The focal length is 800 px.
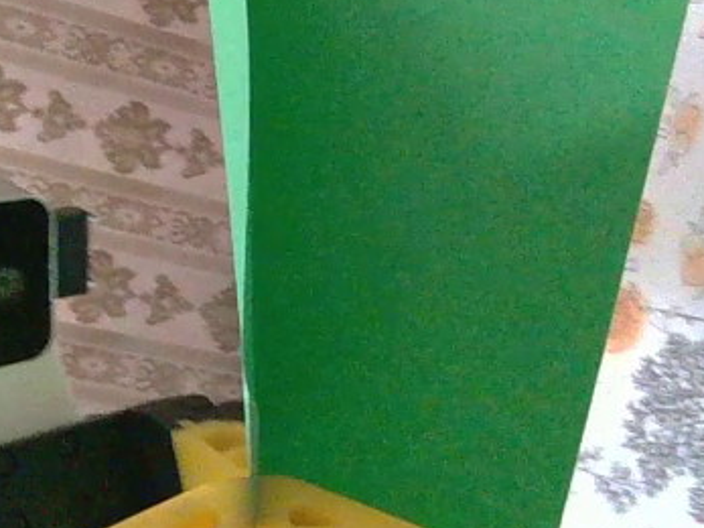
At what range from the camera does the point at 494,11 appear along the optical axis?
0.095m

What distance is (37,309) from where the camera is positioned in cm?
18.4

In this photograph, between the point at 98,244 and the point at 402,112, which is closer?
the point at 402,112

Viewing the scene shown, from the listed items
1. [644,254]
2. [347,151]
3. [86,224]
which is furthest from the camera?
[644,254]

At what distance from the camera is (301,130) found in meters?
0.095

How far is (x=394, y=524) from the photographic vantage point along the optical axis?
0.260ft

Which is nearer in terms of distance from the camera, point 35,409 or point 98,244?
point 35,409

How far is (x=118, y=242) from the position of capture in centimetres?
70.9

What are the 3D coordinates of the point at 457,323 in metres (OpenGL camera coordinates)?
(0.013, -0.007, -0.102)

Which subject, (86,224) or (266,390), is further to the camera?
(86,224)

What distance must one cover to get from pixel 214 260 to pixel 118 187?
11.3 centimetres

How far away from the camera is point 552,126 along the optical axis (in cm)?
9.8

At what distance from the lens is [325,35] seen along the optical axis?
9.3 cm

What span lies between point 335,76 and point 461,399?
0.044 metres

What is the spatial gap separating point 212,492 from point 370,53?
0.174ft

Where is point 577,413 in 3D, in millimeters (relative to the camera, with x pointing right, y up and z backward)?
(28, -19, -107)

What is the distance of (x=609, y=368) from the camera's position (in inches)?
13.24

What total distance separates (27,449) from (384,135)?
0.417ft

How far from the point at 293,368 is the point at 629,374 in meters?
0.254

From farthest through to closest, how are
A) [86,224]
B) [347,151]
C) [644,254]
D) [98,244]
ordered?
[98,244] > [644,254] > [86,224] > [347,151]

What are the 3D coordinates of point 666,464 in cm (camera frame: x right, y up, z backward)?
(11.0, -7.0, -30.2)

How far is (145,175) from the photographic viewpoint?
2.340 feet

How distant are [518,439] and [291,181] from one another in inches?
1.75
